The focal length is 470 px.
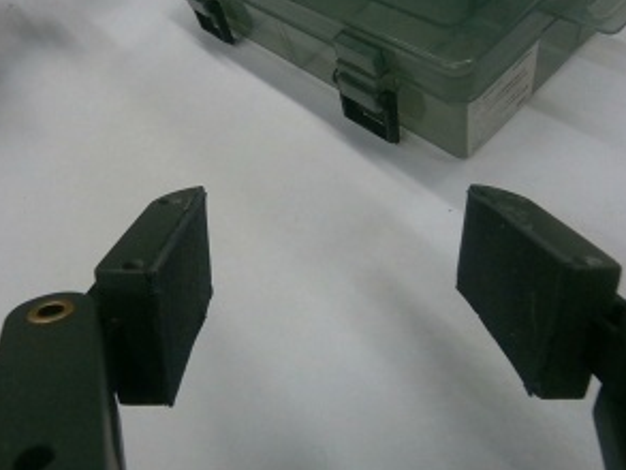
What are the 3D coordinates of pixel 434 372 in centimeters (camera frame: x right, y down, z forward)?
(3.5, 4.0, 13.6)

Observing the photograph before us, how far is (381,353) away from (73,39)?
11.37 inches

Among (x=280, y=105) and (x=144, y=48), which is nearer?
(x=280, y=105)

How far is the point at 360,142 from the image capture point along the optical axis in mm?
187

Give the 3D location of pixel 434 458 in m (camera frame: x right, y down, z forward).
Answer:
(0.033, 0.060, 0.126)

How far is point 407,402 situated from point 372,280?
1.57 inches

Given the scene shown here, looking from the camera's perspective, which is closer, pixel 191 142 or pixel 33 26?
pixel 191 142

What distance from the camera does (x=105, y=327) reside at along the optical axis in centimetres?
7.2

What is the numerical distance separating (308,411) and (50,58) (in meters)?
0.285

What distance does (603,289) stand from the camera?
0.073 metres

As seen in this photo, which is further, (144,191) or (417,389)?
(144,191)

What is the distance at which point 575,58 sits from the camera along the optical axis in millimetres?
177

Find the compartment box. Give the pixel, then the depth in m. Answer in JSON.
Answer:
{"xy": [449, 48], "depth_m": 0.136}

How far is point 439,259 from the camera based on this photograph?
15.3 centimetres

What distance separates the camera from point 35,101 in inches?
10.87

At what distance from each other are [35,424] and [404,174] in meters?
0.145

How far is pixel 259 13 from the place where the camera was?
0.662ft

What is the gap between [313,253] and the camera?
0.168 meters
